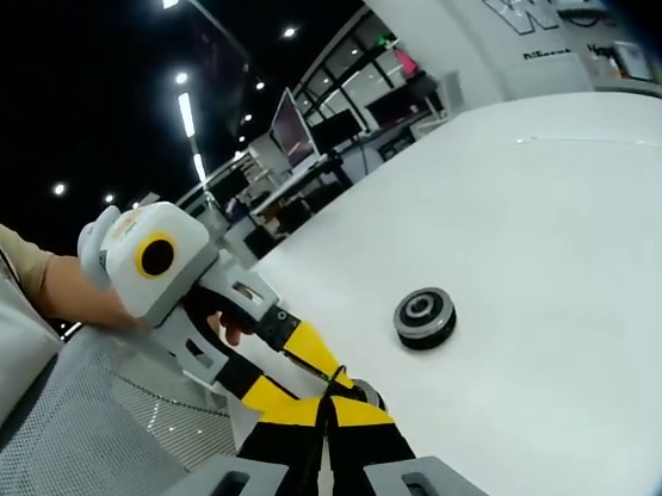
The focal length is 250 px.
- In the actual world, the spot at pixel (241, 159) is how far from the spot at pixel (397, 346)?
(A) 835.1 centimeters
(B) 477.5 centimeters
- (B)
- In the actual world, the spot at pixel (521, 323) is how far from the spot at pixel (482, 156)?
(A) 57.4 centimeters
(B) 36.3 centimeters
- (B)
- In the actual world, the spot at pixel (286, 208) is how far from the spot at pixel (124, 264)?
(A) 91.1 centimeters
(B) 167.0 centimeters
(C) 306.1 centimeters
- (C)
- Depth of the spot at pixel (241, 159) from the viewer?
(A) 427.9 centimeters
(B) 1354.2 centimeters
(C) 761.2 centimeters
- (A)
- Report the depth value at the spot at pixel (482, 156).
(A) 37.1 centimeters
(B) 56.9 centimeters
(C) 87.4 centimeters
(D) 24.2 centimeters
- (A)
